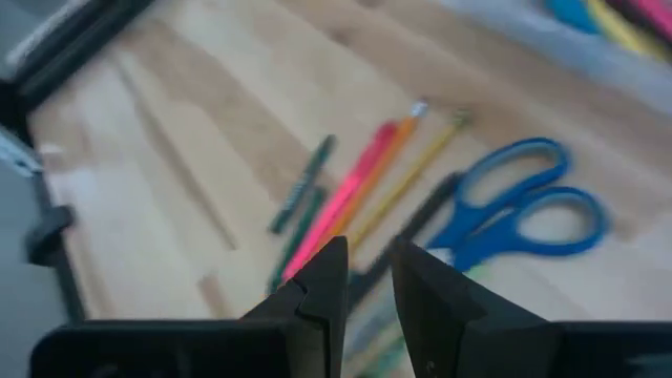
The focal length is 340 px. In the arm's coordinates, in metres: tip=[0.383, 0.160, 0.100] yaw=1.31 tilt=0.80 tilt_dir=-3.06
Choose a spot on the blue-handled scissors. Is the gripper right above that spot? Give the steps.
Blue-handled scissors: at (475, 245)
Where the gripper would land: (414, 288)
Error right in the image: about 0.038 m
Error up in the image: about 0.023 m
Image right, in the arm's axes = (cos(yaw), sin(yaw)) = (cos(1.31), sin(1.31)) = (0.258, 0.966)
Image up, in the arm's axes = (-sin(yaw), cos(yaw)) = (-0.966, 0.258)
Move = error right * image right + error up * image up = 0.038 * (0.258, 0.966) + 0.023 * (-0.966, 0.258) = (-0.012, 0.043) m
Goal = tip + move = (0.383, 0.160) + (-0.012, 0.043) = (0.371, 0.203) m
Length of the move = sqrt((-0.012)^2 + 0.043^2) = 0.045 m
Lined up (within 0.02 m)? 0.045 >= 0.02, so no
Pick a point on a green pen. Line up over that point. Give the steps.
Green pen: at (320, 155)
Where the gripper would land: (414, 288)
Error right in the image: about -0.065 m
Error up in the image: about 0.103 m
Image right, in the arm's axes = (cos(yaw), sin(yaw)) = (cos(1.31), sin(1.31)) = (0.258, 0.966)
Image up, in the arm's axes = (-sin(yaw), cos(yaw)) = (-0.966, 0.258)
Move = error right * image right + error up * image up = -0.065 * (0.258, 0.966) + 0.103 * (-0.966, 0.258) = (-0.116, -0.036) m
Goal = tip + move = (0.383, 0.160) + (-0.116, -0.036) = (0.267, 0.124) m
Length of the move = sqrt((-0.116)^2 + (-0.036)^2) = 0.121 m
Lined up already (within 0.02 m)? 0.121 >= 0.02, so no
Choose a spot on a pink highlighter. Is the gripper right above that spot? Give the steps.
Pink highlighter: at (383, 137)
Where the gripper would land: (414, 288)
Error right in the image: about -0.013 m
Error up in the image: about 0.106 m
Image right, in the arm's axes = (cos(yaw), sin(yaw)) = (cos(1.31), sin(1.31)) = (0.258, 0.966)
Image up, in the arm's axes = (-sin(yaw), cos(yaw)) = (-0.966, 0.258)
Move = error right * image right + error up * image up = -0.013 * (0.258, 0.966) + 0.106 * (-0.966, 0.258) = (-0.106, 0.015) m
Goal = tip + move = (0.383, 0.160) + (-0.106, 0.015) = (0.277, 0.175) m
Length of the move = sqrt((-0.106)^2 + 0.015^2) = 0.107 m
Lined up (within 0.02 m)? 0.107 >= 0.02, so no
